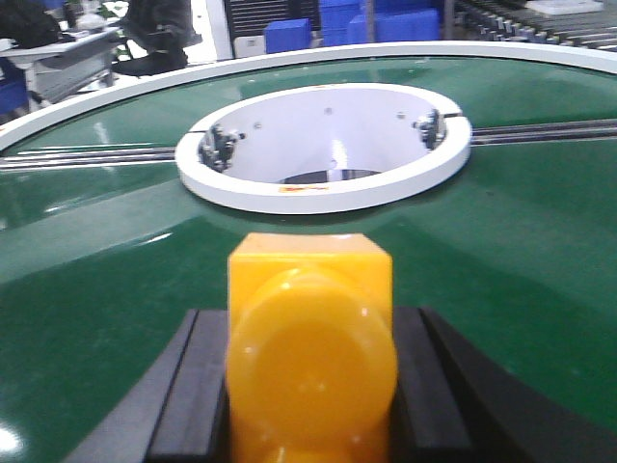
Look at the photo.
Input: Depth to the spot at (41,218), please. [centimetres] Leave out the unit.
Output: 81.6
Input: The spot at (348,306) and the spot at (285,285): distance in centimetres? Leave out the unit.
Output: 1.2
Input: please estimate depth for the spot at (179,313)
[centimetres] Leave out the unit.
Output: 55.7
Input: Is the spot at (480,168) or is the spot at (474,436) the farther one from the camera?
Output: spot at (480,168)
